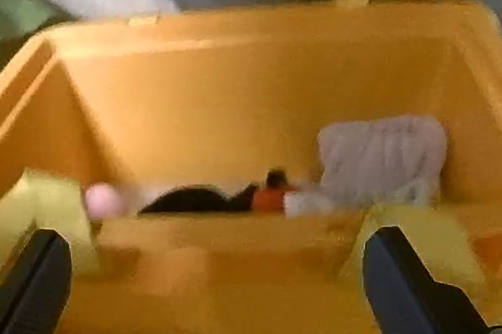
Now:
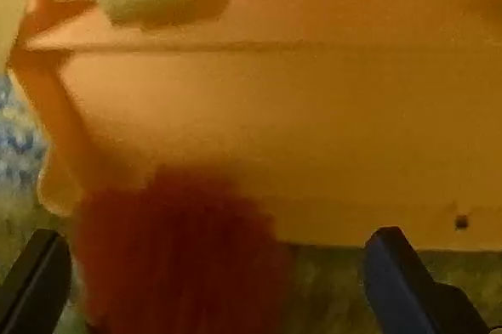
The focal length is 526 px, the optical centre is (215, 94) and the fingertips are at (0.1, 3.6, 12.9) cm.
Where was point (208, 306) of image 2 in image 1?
out of view
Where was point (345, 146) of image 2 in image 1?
out of view
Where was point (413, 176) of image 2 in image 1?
out of view
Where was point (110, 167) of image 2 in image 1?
out of view
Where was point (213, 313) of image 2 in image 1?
out of view
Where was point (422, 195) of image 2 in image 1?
out of view
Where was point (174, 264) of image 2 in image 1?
out of view
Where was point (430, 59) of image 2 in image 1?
[285, 292]
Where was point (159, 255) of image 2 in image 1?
out of view
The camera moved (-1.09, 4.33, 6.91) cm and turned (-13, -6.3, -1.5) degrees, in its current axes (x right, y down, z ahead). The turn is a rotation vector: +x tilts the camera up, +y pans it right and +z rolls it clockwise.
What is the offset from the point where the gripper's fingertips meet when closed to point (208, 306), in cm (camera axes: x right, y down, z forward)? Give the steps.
In image 1: out of view, so can't triangulate
Estimated depth ~ 15.2 cm
Right of the camera ~ -0.2 cm
Down from the camera ~ 6.5 cm
From the fingertips = (right, down, depth) - fingertips = (-0.2, 6.5, 15.2) - (0.1, 3.6, 12.9) = (-0.3, 2.9, 2.3) cm
Would closing now pinch that exact spot? no
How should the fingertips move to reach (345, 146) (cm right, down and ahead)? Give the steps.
In image 1: out of view, so can't triangulate
Estimated depth ~ 17.6 cm
Right of the camera = (x - centre x) * depth / focal length = (345 - 215) * 17.6 / 526 = 4.3 cm
Down from the camera = (y - centre y) * depth / focal length = (146 - 94) * 17.6 / 526 = 1.7 cm
From the fingertips = (right, down, depth) - fingertips = (4.3, 1.7, 17.6) - (0.1, 3.6, 12.9) = (4.2, -1.9, 4.7) cm
Would closing now pinch that exact spot? no
